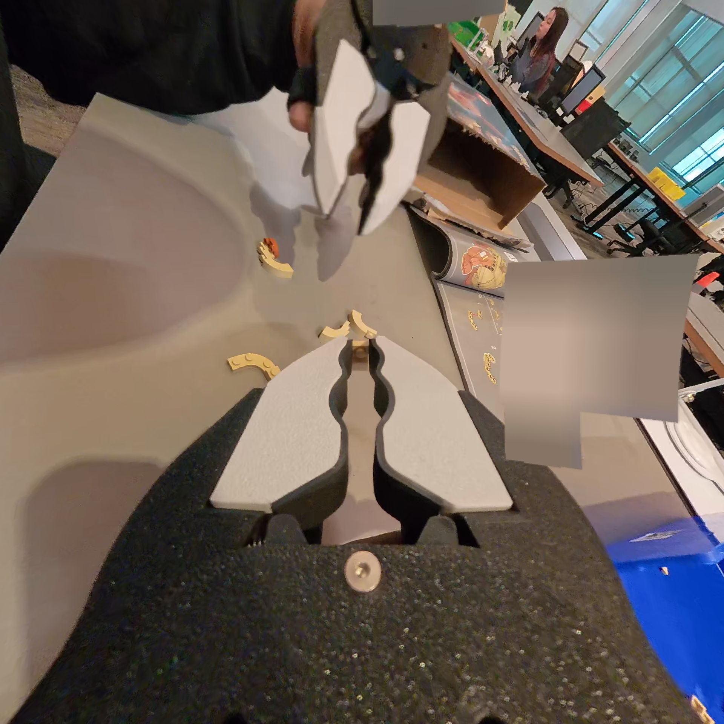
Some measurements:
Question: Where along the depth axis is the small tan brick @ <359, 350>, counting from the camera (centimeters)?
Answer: 13.8

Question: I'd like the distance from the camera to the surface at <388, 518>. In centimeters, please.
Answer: 17.8

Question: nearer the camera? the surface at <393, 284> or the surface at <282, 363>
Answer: surface at <282, 363>

